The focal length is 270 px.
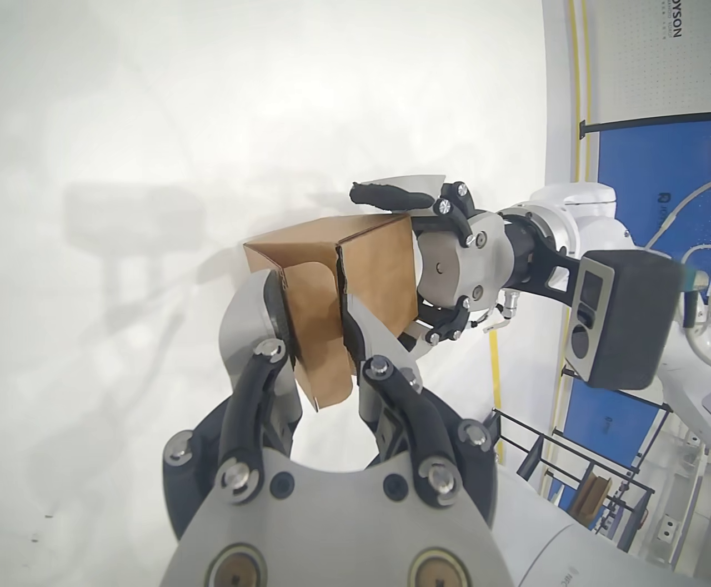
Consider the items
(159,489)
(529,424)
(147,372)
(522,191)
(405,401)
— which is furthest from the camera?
(529,424)

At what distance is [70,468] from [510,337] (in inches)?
96.74

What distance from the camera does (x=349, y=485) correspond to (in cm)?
5.7

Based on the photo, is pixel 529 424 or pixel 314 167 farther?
pixel 529 424

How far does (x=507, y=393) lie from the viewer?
2333mm

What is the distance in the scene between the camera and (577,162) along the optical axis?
2.12 meters

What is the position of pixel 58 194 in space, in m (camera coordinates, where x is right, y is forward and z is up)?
(-0.142, 0.123, 0.053)

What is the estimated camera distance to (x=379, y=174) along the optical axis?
0.804 ft

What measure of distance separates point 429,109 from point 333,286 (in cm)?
25.2

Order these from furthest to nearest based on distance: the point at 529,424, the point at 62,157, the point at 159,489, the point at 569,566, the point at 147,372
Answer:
the point at 529,424 → the point at 569,566 → the point at 159,489 → the point at 147,372 → the point at 62,157

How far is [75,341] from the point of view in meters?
0.14

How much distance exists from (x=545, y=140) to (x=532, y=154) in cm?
5.8

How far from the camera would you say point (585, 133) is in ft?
6.55

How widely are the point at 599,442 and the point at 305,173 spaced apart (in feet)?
16.53

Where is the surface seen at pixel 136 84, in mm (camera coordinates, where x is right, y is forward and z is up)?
(-108, 130, 114)

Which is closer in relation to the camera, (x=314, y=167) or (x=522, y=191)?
(x=314, y=167)

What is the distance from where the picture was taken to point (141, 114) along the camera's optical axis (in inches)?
5.33

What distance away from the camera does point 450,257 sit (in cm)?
18.0

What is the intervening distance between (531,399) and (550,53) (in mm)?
3090

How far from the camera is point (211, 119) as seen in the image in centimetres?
15.6

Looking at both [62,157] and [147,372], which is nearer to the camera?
[62,157]

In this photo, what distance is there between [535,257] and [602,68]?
2.86 m

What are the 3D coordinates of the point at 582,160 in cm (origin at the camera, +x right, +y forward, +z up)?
(207.5, 212.3, 117.6)
